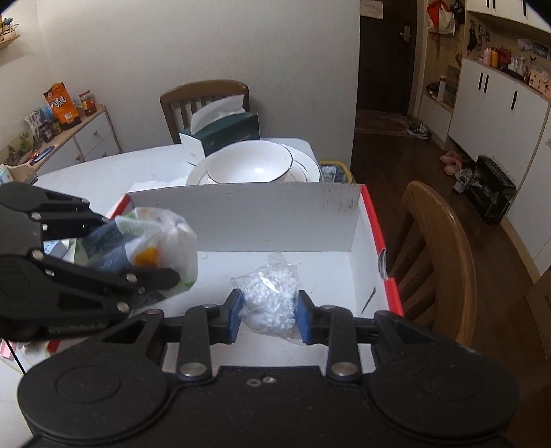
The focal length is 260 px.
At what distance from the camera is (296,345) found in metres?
0.245

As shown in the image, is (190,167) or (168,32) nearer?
(190,167)

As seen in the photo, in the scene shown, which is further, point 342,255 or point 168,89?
point 168,89

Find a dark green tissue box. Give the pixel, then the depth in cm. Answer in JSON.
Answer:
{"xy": [224, 134], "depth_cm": 45.6}

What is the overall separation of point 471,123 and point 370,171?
1022 millimetres

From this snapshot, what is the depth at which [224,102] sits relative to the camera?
0.459 metres

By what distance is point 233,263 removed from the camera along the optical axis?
12.72 inches

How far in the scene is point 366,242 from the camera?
0.234m

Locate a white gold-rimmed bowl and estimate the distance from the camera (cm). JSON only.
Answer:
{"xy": [250, 165], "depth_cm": 36.1}

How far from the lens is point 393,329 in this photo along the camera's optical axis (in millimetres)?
76

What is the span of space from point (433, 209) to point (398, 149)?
77.06 inches

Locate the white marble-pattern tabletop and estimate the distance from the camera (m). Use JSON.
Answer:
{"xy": [103, 169], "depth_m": 0.555}

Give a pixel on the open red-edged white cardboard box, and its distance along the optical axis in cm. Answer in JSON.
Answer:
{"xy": [286, 214], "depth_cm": 28.4}

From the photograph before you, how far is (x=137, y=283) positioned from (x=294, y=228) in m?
0.196

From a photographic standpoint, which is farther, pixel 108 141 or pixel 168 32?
pixel 108 141

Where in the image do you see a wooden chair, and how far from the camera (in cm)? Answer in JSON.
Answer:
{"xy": [437, 255], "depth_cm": 32.6}

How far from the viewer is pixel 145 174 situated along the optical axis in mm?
503

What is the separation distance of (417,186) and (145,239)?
0.419 metres

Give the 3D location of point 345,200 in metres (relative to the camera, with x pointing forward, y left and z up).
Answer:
(0.263, -0.079, 0.037)

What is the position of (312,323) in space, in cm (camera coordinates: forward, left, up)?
(9.7, -1.7, -3.5)

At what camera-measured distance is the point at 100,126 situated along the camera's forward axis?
1.012 meters

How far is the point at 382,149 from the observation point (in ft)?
6.421
